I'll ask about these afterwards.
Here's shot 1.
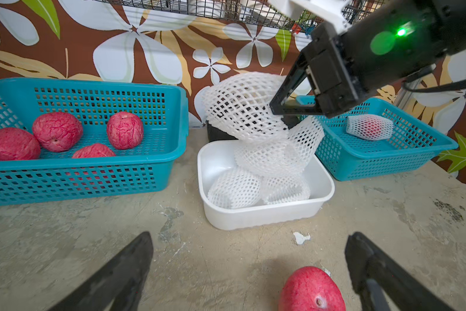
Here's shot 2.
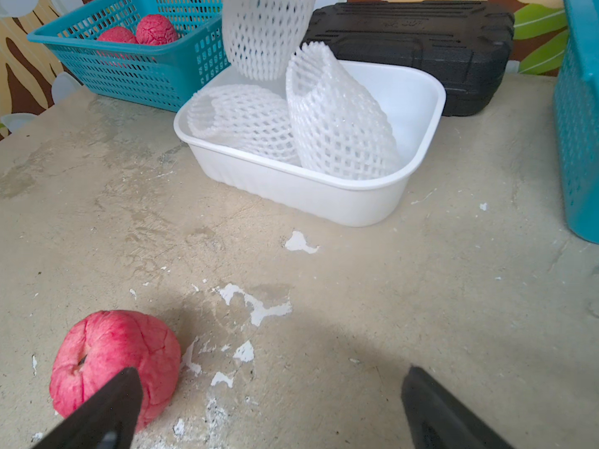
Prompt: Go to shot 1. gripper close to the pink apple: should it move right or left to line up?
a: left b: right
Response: b

